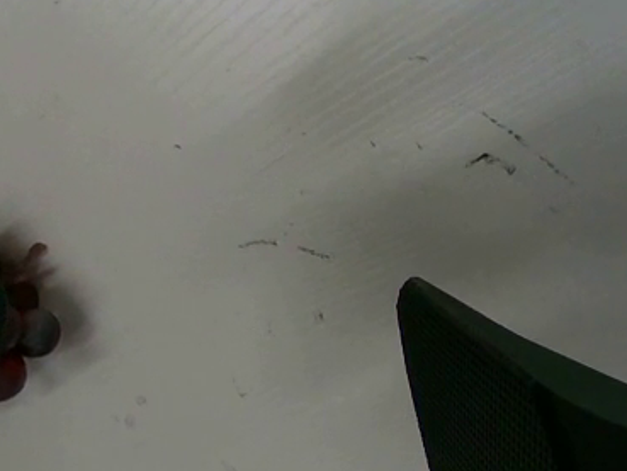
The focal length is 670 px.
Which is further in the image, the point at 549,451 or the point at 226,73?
the point at 226,73

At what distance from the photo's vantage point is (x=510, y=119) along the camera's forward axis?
8.29 inches

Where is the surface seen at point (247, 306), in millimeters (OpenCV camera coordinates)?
(-26, 28, 261)

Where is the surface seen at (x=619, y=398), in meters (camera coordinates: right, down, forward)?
(0.038, 0.020, 0.089)

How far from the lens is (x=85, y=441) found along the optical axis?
0.315 metres

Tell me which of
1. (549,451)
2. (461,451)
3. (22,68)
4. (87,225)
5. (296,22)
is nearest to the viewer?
(549,451)

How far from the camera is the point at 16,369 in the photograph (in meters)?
0.255

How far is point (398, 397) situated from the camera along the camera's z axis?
0.260 m

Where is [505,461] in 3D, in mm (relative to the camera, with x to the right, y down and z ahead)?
(27, 32, 98)

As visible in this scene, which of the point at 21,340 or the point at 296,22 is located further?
the point at 21,340

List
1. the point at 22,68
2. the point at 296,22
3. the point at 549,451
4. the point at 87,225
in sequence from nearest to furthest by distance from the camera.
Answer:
the point at 549,451 < the point at 296,22 < the point at 22,68 < the point at 87,225

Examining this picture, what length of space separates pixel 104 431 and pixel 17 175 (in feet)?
0.422

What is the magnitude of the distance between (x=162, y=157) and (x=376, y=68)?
8.6 centimetres

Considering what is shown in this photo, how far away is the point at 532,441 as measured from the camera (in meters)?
0.090

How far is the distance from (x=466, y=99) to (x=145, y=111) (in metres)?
0.112

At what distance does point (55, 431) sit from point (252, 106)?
0.653 ft

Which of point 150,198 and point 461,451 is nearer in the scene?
point 461,451

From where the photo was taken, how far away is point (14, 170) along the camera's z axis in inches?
10.37

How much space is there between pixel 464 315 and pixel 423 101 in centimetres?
10.8

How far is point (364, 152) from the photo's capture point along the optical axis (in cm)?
22.5

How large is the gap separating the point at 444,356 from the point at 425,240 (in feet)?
0.367

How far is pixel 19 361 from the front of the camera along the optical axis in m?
0.258

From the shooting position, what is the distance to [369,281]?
0.800 feet
